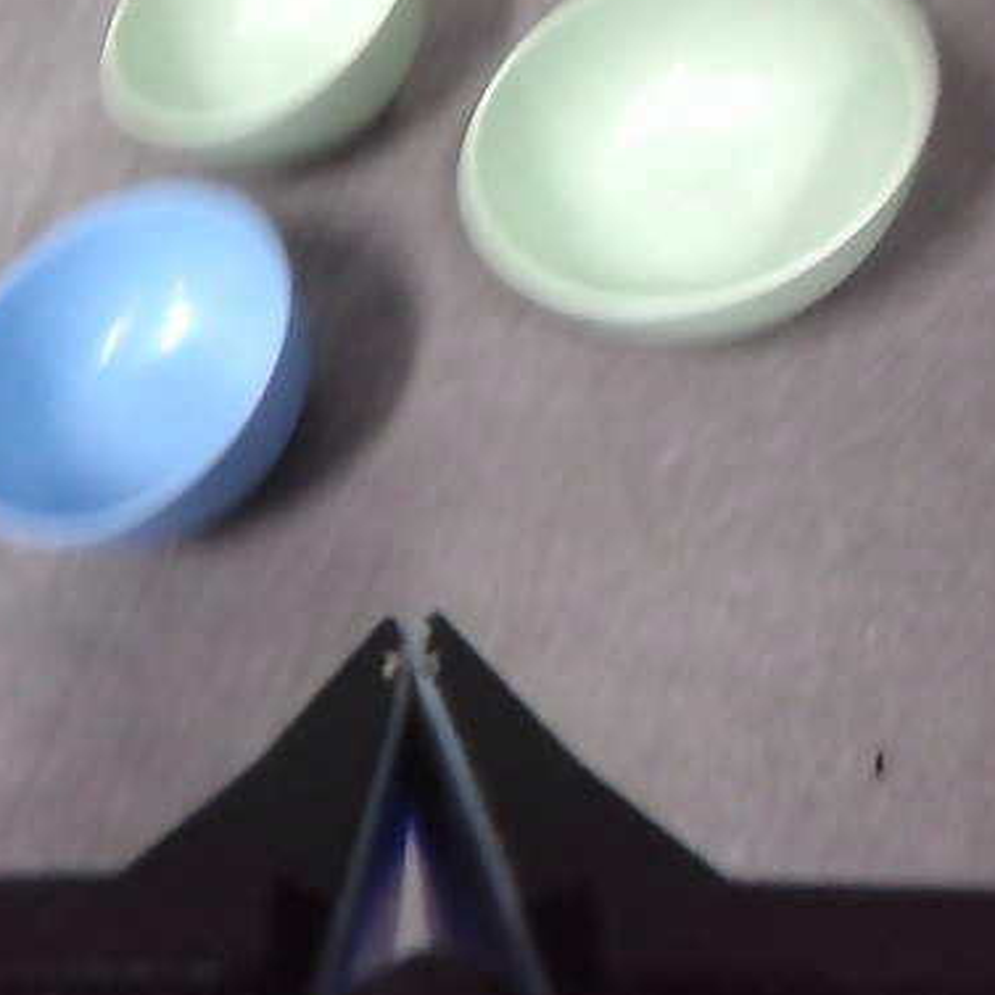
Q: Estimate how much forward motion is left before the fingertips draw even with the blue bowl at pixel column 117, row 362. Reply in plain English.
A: Counting only the direction the gripper points, the blue bowl at pixel column 117, row 362 is ahead of the jaw tips by 32.4 centimeters.
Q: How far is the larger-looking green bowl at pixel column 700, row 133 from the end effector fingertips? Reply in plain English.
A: The larger-looking green bowl at pixel column 700, row 133 lies roughly 31.5 centimeters from the fingertips.
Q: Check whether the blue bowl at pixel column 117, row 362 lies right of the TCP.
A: no
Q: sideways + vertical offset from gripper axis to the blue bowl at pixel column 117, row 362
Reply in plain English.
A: Aligning the claw with the blue bowl at pixel column 117, row 362 in the gripper's own frame takes 11.4 centimeters to the left and 7.5 centimeters down.
